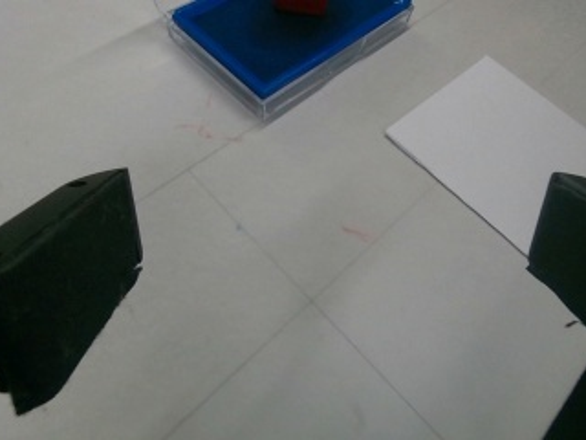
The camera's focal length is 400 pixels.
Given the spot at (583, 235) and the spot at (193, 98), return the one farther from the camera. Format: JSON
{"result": "spot at (193, 98)"}
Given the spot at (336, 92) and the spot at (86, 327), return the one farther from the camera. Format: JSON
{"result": "spot at (336, 92)"}
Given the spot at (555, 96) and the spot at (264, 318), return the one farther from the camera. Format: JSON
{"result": "spot at (555, 96)"}
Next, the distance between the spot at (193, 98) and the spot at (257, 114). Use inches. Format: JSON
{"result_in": 1.5}
